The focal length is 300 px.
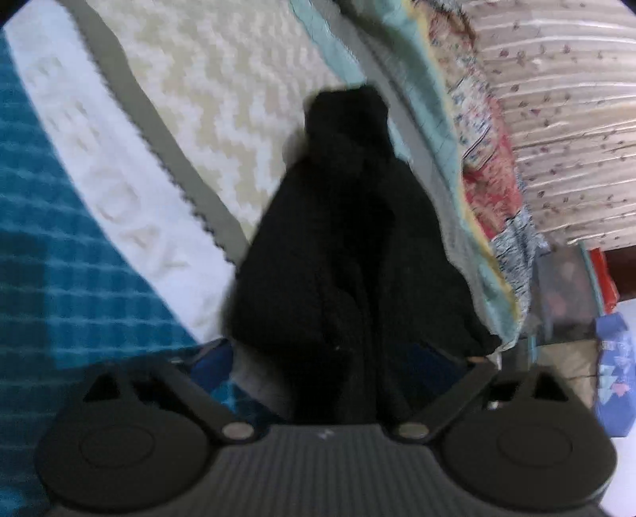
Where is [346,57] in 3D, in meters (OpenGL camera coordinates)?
(0.028, 0.291, -0.321)

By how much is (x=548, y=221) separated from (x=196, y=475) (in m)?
1.656

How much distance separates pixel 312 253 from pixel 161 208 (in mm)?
90

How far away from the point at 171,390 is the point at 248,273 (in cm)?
8.0

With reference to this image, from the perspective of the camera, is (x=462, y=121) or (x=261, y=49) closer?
(x=261, y=49)

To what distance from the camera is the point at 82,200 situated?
0.082 metres

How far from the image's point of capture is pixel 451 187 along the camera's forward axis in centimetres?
52.8

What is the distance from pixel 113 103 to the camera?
9.0 centimetres

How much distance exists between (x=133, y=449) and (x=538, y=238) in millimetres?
1677

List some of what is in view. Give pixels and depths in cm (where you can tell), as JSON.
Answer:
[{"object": "cream zigzag bedspread", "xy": [223, 103], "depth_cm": 14.6}, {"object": "teal checked blanket", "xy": [59, 238]}, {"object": "white towel", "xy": [99, 175], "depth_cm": 8.8}]

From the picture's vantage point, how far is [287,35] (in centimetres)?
21.7

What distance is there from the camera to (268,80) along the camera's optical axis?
182 millimetres

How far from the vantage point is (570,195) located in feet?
3.398

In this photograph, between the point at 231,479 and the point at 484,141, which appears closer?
the point at 231,479

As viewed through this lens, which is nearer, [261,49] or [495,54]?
[261,49]

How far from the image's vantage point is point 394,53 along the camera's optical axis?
0.406 meters

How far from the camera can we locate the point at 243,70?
0.532 ft

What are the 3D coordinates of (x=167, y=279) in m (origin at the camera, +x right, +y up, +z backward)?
(-0.066, -0.002, -0.111)
